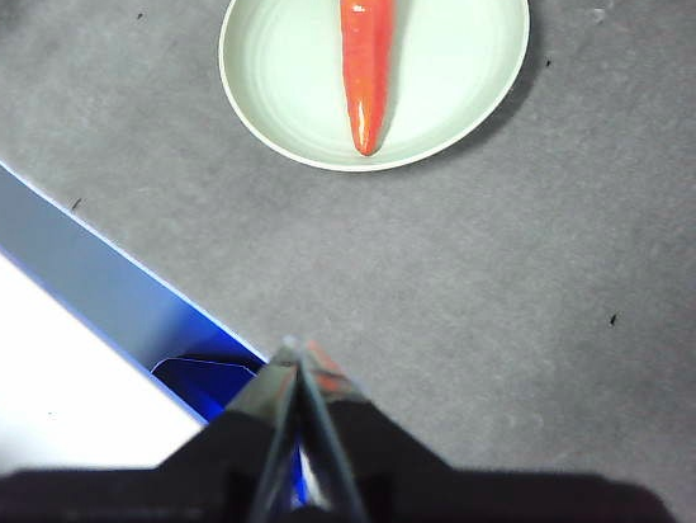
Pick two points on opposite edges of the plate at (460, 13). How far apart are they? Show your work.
Actual size ≈ 19.3 cm
Edges: (219, 57), (522, 57)
Apparent size = 522 - 219 = 303 px
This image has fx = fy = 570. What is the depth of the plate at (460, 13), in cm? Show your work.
Depth = focal length × actual size / apparent size = 570 × 19.3 / 303 = 36.3 cm
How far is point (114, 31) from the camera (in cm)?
44.2
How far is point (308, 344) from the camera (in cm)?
34.0
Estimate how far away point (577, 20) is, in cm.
36.8
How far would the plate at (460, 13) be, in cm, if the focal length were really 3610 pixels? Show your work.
Depth = focal length × actual size / apparent size = 3610 × 19.3 / 303 = 229.9 cm
